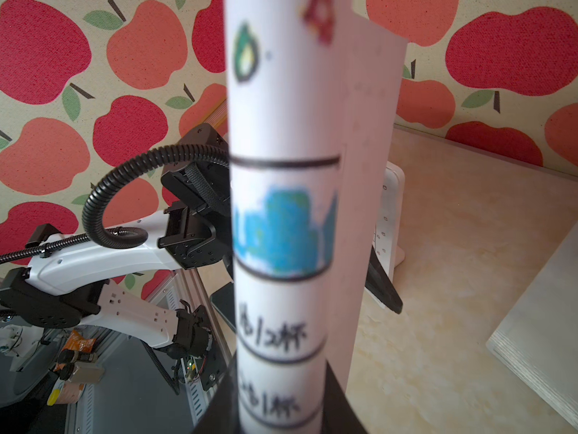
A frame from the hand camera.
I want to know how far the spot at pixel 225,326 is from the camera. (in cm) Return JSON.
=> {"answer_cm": 64.3}
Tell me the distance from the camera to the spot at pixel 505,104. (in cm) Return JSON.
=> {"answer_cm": 47.0}
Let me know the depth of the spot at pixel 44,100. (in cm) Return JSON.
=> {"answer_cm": 48.2}
